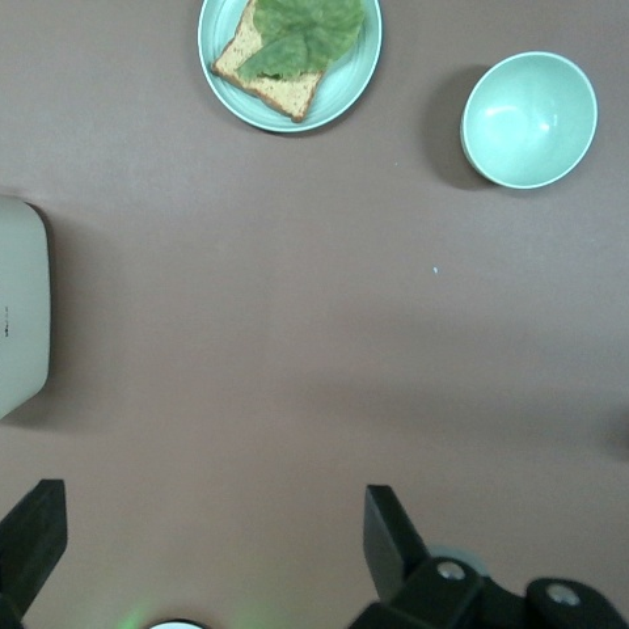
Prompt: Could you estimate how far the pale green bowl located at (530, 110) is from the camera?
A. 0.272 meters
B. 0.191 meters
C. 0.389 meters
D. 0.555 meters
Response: D

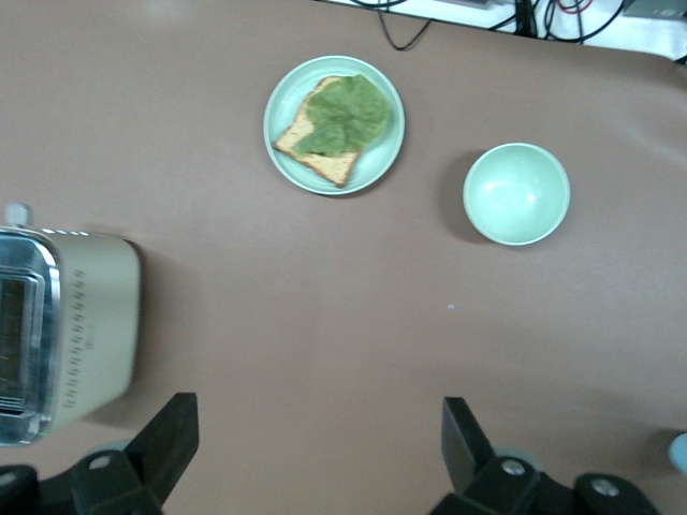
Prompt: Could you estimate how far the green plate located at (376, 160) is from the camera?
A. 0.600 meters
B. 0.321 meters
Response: A

